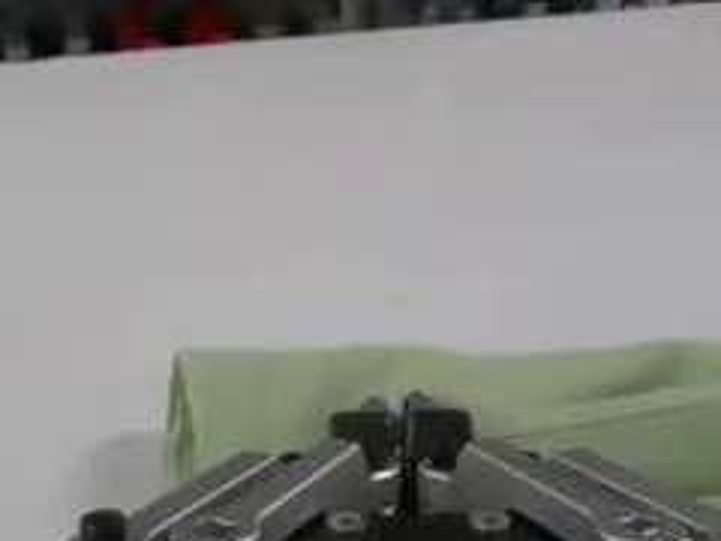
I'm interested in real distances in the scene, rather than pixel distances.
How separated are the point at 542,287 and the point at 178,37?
34.37 inches

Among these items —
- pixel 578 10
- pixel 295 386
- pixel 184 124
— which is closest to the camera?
pixel 295 386

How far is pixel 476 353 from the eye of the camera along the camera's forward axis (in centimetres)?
29.6

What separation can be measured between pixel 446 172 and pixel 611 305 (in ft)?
0.322

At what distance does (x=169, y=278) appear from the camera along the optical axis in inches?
12.84

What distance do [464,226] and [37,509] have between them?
0.176 metres

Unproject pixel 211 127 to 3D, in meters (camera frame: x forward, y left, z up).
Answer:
(0.421, 0.064, 0.061)

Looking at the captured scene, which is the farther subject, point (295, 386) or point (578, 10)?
point (578, 10)

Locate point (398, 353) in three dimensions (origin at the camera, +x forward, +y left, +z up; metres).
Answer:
(0.291, -0.011, -0.023)

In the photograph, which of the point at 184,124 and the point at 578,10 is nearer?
the point at 184,124

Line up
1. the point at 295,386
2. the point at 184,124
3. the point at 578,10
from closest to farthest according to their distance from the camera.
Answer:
the point at 295,386 → the point at 184,124 → the point at 578,10

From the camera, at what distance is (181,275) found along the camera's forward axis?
0.328m

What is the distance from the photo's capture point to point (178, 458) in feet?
0.850

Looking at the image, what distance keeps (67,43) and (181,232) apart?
862mm

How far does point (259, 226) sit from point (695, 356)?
0.498ft

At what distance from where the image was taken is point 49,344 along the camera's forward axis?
0.974 feet

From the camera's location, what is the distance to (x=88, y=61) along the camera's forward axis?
481mm

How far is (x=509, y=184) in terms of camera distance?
38.0 cm

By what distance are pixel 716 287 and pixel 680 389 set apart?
0.064 meters

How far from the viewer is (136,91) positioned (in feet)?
1.477

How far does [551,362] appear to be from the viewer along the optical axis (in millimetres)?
288

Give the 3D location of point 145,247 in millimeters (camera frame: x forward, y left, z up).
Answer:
(342, 74, 8)
